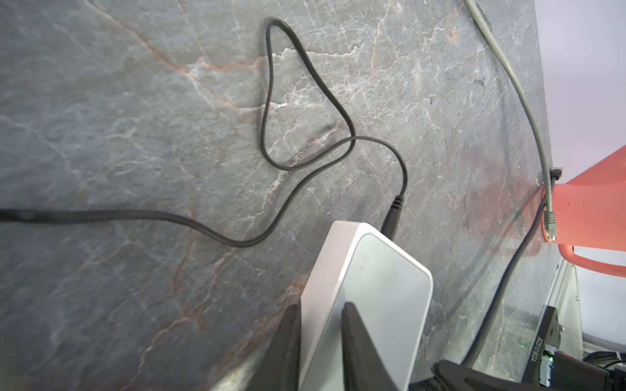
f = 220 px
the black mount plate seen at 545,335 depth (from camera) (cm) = 33
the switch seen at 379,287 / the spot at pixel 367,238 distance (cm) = 2
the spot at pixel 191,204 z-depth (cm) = 9
